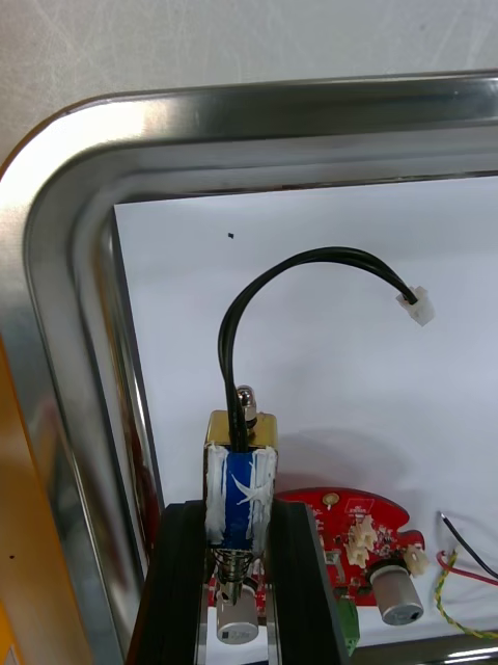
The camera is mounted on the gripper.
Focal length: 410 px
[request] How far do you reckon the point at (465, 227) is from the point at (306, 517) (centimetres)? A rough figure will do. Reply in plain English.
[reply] About 10 centimetres.
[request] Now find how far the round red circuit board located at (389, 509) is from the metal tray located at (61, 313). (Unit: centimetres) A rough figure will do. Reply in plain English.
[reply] ~13 centimetres
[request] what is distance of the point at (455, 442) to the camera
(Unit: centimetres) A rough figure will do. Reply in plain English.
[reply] It's roughly 16 centimetres from the lens.
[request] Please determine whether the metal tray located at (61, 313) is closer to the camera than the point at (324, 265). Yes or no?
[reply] yes
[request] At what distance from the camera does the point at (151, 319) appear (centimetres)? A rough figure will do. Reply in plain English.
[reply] I'd say 13 centimetres.
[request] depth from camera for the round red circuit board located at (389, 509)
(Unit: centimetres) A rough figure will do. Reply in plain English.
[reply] That's 15 centimetres.
